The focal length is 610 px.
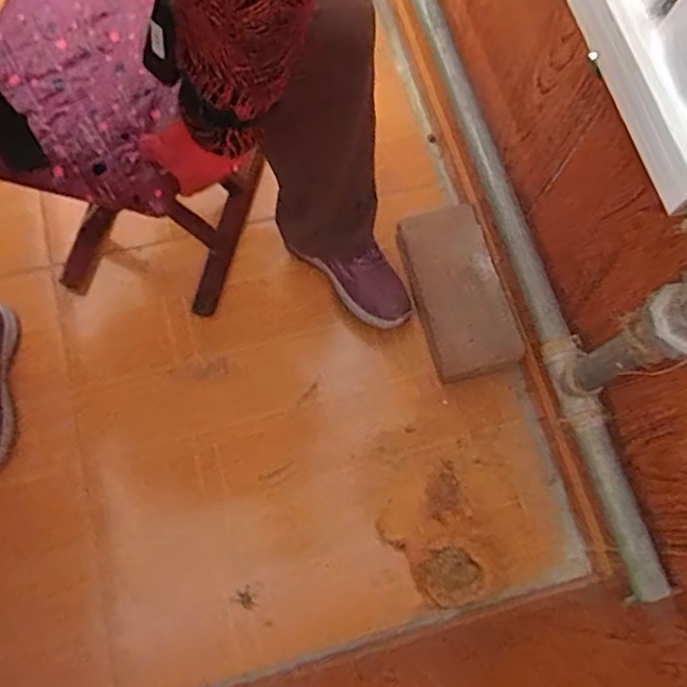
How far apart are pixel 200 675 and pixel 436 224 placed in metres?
0.66

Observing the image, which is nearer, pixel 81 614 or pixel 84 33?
pixel 84 33

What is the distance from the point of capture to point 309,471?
80.1 centimetres

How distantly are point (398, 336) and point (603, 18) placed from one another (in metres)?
0.50

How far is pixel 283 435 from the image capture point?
0.81m

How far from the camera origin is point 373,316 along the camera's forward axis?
0.81 meters

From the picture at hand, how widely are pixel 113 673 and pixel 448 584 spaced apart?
0.41m

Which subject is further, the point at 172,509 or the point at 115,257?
the point at 115,257

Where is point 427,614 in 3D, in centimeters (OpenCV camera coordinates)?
(10.4, 33.8, 75.7)

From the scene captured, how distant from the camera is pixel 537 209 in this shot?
69.7 centimetres

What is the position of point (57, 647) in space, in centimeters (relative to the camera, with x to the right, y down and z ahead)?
(-34.0, 36.2, 72.3)

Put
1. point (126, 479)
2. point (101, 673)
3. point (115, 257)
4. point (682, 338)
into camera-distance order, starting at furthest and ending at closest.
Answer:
point (115, 257)
point (126, 479)
point (101, 673)
point (682, 338)

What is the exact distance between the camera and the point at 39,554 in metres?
0.76

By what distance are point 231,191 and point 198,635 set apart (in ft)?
1.95

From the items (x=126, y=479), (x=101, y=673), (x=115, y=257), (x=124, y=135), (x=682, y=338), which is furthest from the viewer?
(x=115, y=257)

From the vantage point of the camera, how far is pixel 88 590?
0.75 meters

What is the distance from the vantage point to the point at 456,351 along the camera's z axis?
808 mm

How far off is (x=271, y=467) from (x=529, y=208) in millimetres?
458

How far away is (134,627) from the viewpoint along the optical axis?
735 millimetres

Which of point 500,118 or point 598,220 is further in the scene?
point 500,118

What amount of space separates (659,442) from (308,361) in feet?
1.48

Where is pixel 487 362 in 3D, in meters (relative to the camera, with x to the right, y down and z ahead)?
(0.190, 0.025, 0.801)

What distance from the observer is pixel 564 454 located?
30.41 inches
